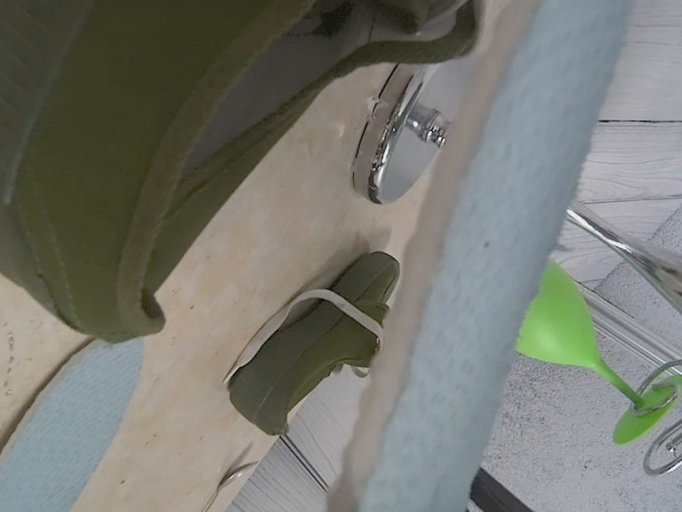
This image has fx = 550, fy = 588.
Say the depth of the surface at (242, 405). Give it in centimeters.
44.3 centimeters, roughly.

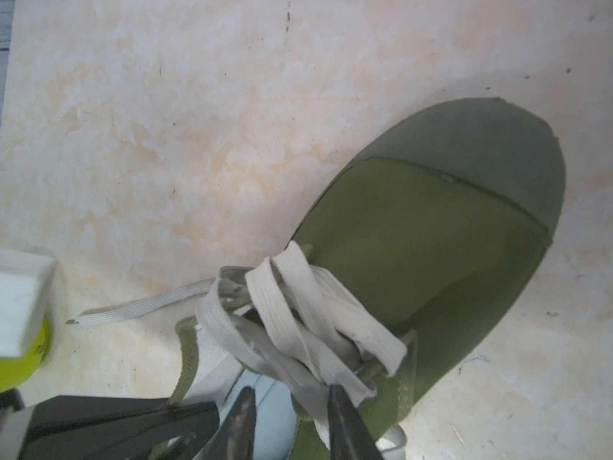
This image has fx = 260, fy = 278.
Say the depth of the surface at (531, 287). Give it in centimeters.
13.8 centimeters, roughly.

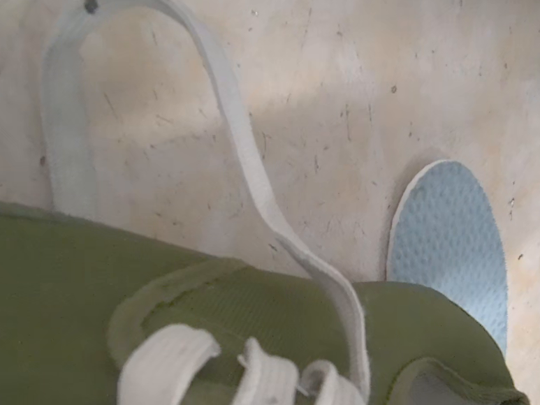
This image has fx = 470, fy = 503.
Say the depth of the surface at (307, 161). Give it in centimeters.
18.5 centimeters, roughly.

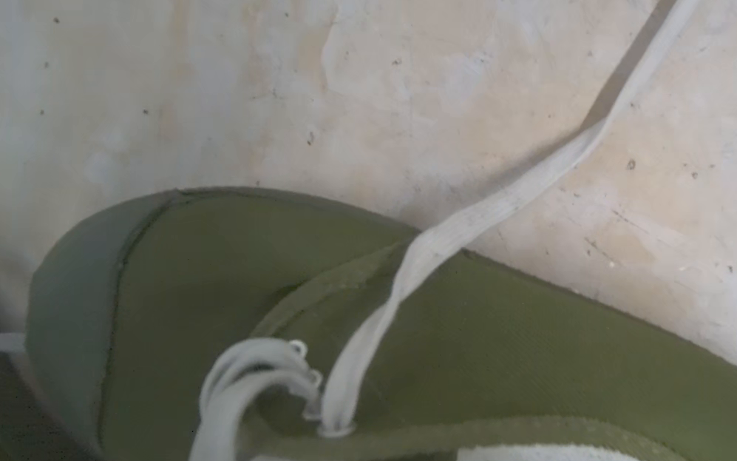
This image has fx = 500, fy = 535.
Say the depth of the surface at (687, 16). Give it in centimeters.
13.9 centimeters, roughly.

